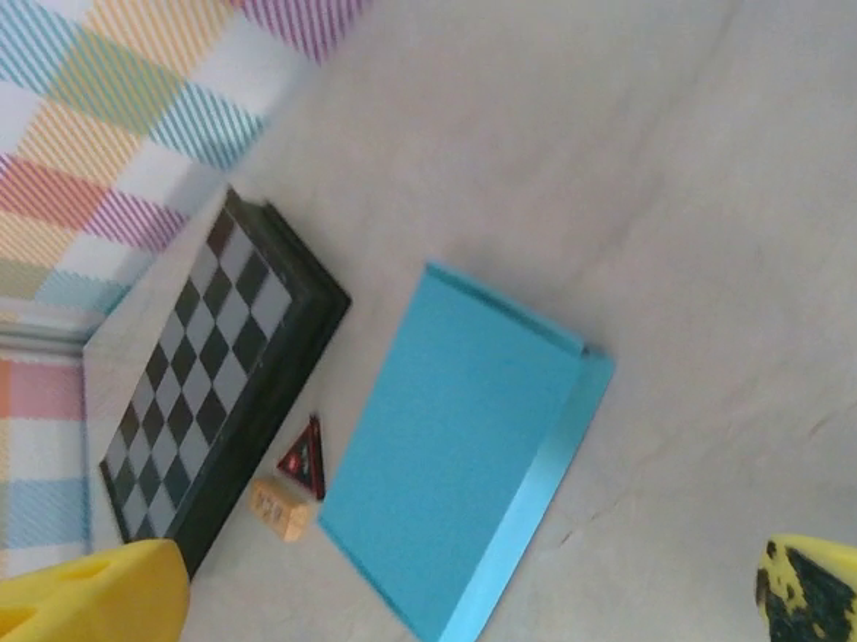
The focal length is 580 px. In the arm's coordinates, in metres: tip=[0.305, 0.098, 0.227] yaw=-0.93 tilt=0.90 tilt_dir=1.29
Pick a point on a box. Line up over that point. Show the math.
Box: pixel (464, 467)
Going straight down, the gripper lands at: (759, 505)
Offset right in the picture ≈ -0.146 m
Offset up in the picture ≈ 0.020 m
Picture right, in the arm's axes = (cos(yaw), sin(yaw)) = (cos(-0.93), sin(-0.93)) = (0.598, -0.802)
Picture up, in the arm's axes = (-sin(yaw), cos(yaw)) = (0.802, 0.598)
Move = offset right × picture right + offset up × picture up = -0.146 × (0.598, -0.802) + 0.020 × (0.802, 0.598) = (-0.071, 0.129) m
New position = tip + move = (0.305, 0.098) + (-0.071, 0.129) = (0.234, 0.227) m
Distance to move = √((-0.071)² + 0.129²) = 0.147 m
Lined up already (within 0.02 m)? 0.147 ≥ 0.02, so no
